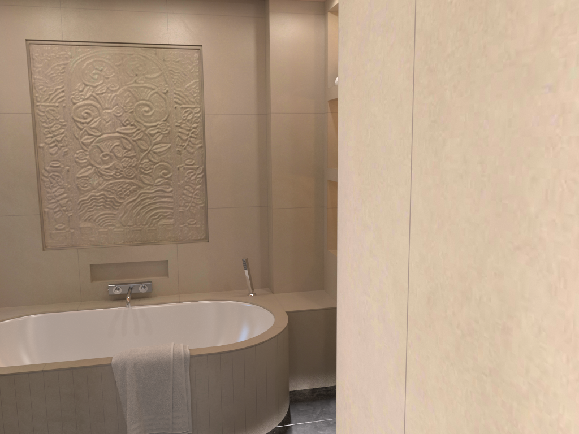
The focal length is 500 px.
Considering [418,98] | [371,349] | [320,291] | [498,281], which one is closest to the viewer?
[498,281]

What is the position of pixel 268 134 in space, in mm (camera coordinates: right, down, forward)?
(-145, -564, 3437)

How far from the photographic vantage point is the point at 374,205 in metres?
0.52

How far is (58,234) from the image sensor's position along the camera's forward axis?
3.29 metres

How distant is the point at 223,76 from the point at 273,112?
0.42 meters

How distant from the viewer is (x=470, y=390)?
364 mm

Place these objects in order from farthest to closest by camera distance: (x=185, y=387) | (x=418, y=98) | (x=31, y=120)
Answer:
(x=31, y=120)
(x=185, y=387)
(x=418, y=98)

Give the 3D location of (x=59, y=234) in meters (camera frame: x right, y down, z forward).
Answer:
(-1.51, 0.12, 3.30)

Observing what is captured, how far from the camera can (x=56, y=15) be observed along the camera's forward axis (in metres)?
3.09

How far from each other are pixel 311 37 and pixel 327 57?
7.0 inches

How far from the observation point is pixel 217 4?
3.30 metres

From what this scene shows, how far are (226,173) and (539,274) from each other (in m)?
3.24

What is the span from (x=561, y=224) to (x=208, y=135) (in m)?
3.25

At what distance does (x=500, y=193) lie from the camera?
1.05 feet

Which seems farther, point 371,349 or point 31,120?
point 31,120

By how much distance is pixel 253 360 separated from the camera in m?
2.63

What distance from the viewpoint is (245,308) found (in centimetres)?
334

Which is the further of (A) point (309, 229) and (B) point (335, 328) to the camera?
(A) point (309, 229)

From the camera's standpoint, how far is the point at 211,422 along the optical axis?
2.57 m

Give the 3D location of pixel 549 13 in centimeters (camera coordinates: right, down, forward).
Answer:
(14, -11, 27)

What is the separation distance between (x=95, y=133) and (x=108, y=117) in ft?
0.44

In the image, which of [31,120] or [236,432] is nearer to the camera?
[236,432]

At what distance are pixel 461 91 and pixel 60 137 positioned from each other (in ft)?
10.8
